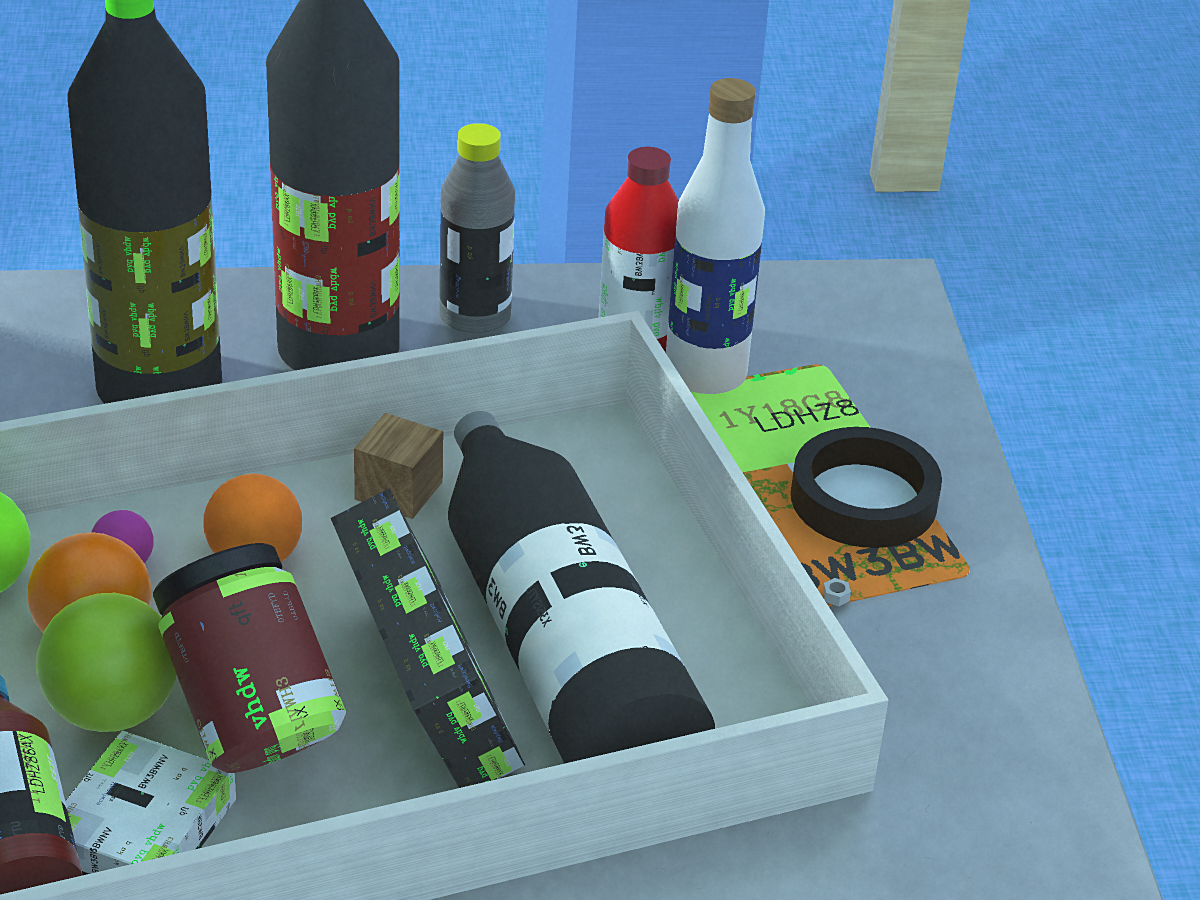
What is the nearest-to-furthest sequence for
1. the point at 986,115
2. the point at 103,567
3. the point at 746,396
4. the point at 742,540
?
the point at 103,567, the point at 742,540, the point at 746,396, the point at 986,115

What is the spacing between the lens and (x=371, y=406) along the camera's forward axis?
5.391 ft

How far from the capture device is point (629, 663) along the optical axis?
138.7 cm

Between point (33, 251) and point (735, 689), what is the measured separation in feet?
6.68

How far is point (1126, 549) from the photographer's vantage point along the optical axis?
2930 mm

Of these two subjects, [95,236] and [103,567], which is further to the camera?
[95,236]

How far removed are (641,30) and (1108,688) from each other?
2.964ft

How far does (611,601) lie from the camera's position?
142.8 centimetres

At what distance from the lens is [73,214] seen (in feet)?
11.09

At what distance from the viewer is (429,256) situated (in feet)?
10.97

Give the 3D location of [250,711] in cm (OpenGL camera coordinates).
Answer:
(-19.1, -14.3, -133.2)

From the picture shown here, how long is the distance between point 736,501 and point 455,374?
0.747 ft

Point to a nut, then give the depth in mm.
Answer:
(836,587), 1577 mm

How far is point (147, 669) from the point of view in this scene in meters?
1.39

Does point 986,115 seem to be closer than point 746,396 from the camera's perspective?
No

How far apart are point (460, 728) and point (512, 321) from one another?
19.12 inches

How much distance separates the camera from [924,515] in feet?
5.30

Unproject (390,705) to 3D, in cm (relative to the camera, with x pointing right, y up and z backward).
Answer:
(-12.7, -15.4, -147.5)
